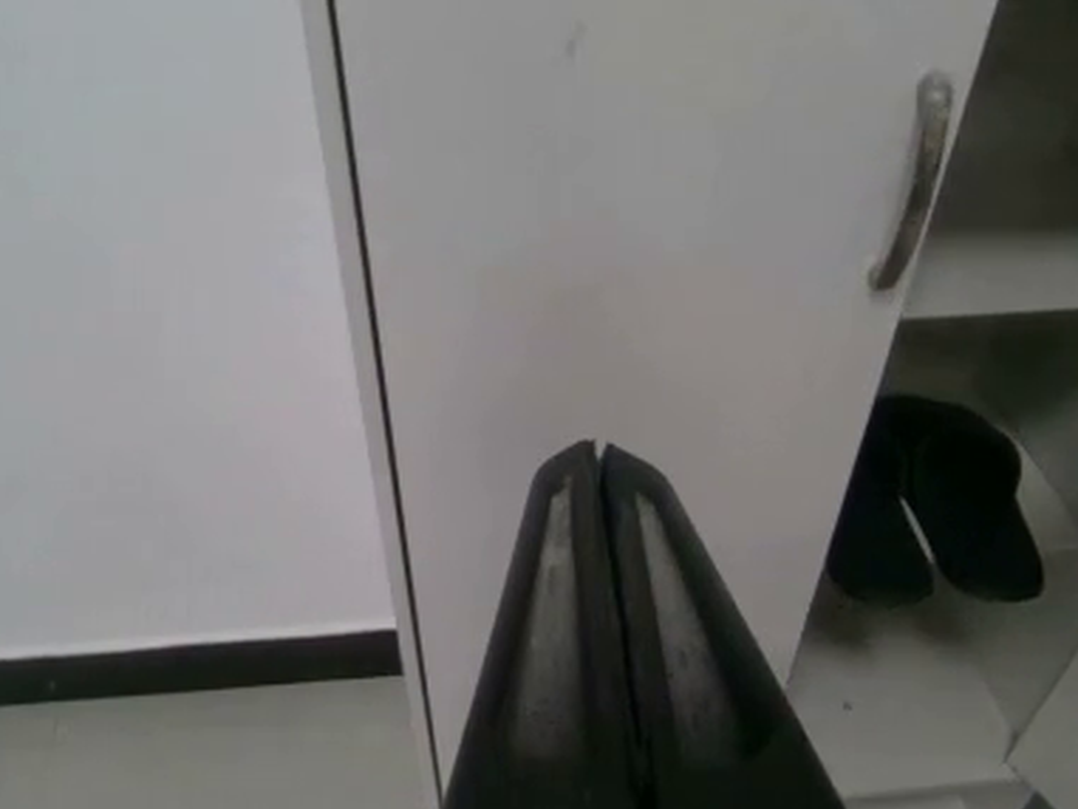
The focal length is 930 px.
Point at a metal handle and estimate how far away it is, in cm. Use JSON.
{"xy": [937, 89], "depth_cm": 30.3}
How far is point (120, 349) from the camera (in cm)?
61.3
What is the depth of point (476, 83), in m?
0.282
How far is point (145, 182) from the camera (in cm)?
54.0
